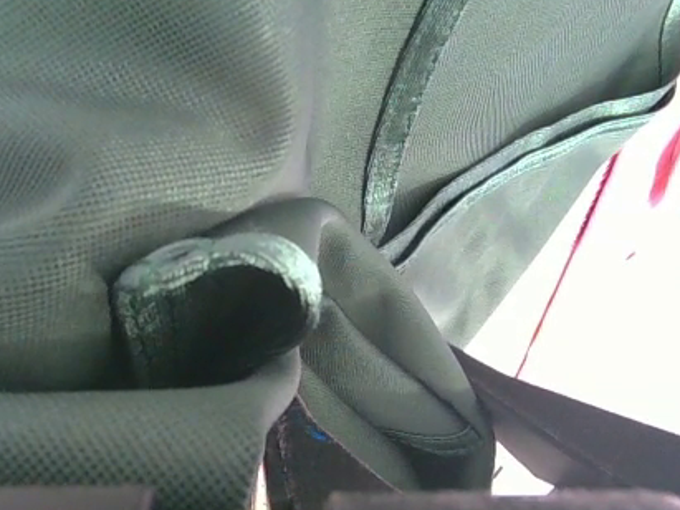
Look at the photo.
Roughly how far is point 657,98 from the napkin seen at 162,95 in the actual scene? I need it in metres. No need to be exact. -> Close to 0.24 m.
At what distance from the camera does point 229,247 appear? I need it in metres. No need to be exact. -> Estimated at 0.10 m.
How far does point 30,146 lie from the point of view of this shot? I need it in metres. No need to be exact. -> The camera is 0.08 m from point 30,146.
Answer this for the image: the napkin seen at 162,95 closer to the camera than point 482,232? -> Yes
